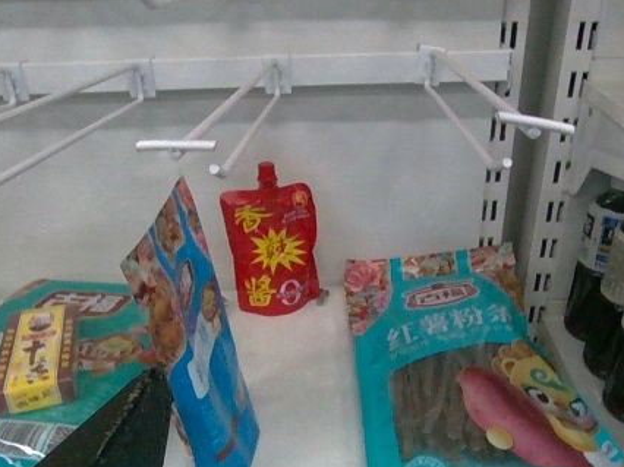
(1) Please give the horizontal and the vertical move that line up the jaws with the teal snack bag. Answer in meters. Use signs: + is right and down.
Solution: 0.100, 0.270
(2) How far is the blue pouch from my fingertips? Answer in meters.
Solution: 0.350
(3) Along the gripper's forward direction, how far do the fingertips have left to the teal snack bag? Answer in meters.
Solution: 0.269
